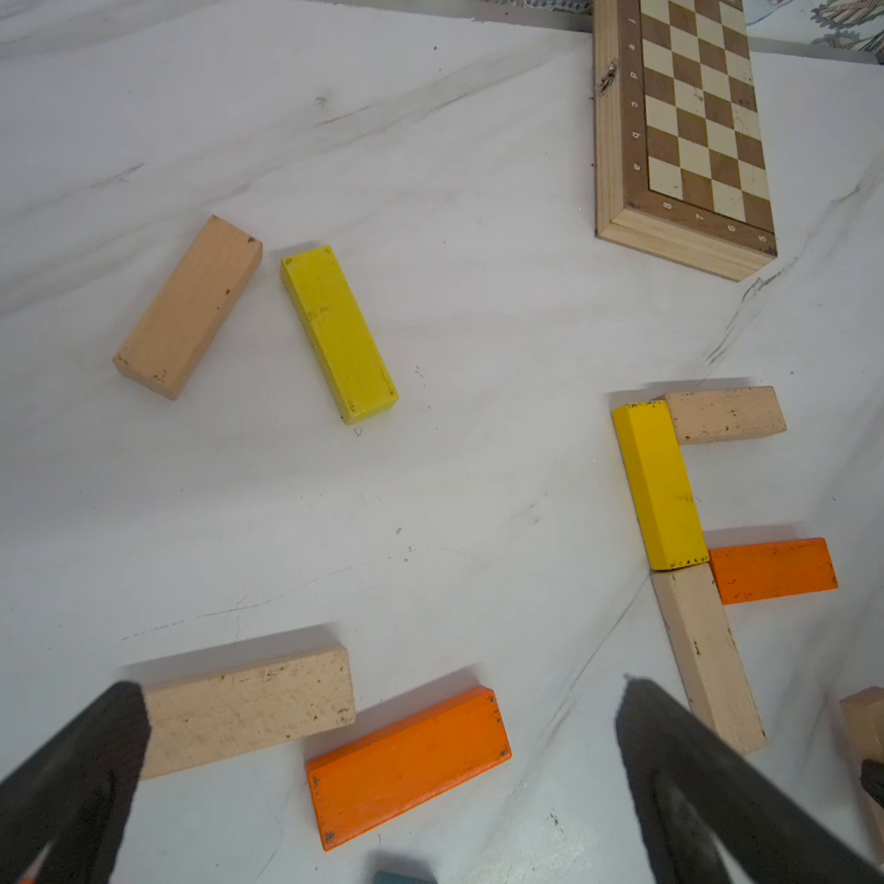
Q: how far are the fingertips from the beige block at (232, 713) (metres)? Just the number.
0.135
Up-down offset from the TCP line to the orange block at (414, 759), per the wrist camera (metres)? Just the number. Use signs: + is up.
-0.126
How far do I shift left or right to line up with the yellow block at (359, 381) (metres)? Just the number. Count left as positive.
0.013
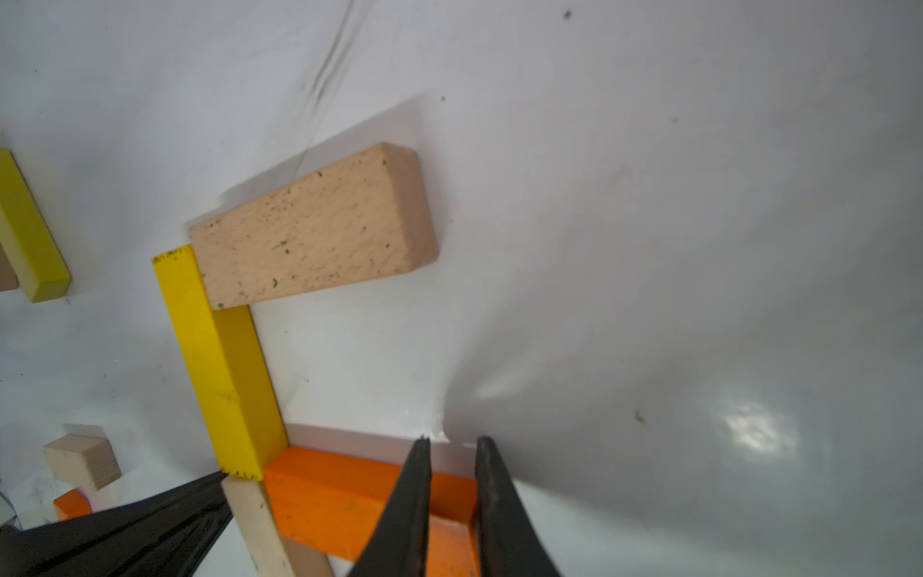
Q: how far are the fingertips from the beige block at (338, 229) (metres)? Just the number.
0.070
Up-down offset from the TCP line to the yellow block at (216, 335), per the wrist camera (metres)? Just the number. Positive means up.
0.017
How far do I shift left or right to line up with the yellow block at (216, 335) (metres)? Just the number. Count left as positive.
0.086
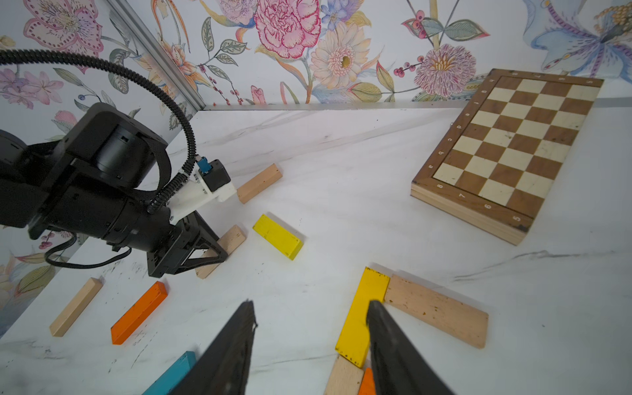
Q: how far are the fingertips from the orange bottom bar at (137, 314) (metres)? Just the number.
0.388
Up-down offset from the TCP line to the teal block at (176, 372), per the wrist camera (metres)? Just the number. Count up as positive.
-0.225
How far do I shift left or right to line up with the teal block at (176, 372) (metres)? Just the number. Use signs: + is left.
0.165
